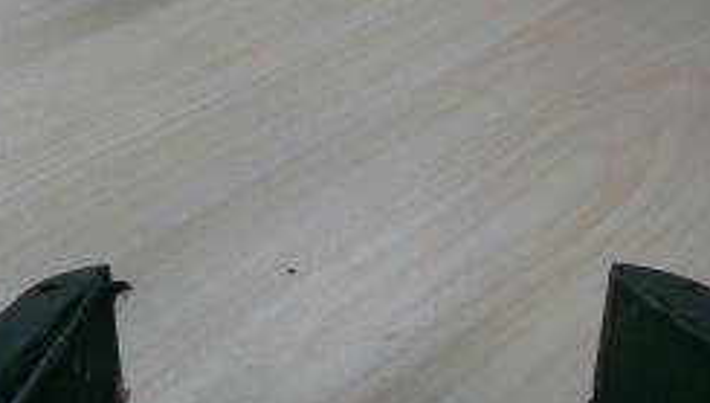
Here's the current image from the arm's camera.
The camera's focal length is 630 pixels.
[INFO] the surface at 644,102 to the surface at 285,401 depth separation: 0.072 m
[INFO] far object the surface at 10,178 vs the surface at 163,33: The surface at 163,33
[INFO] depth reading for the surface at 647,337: 0.077 m
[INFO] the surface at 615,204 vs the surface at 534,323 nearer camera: The surface at 534,323
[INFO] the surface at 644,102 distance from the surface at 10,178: 0.179 m
